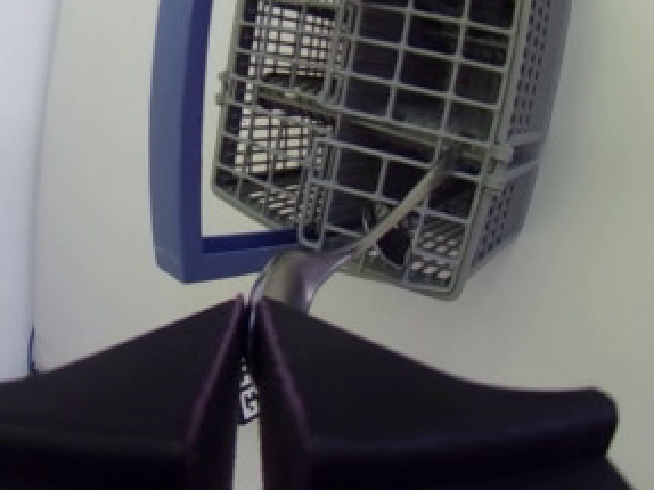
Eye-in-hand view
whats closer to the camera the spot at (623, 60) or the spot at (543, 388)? spot at (623, 60)
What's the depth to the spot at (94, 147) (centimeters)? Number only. 55.2
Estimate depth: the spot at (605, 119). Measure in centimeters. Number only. 25.9
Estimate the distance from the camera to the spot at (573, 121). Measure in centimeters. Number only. 27.0
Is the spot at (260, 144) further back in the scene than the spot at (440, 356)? no
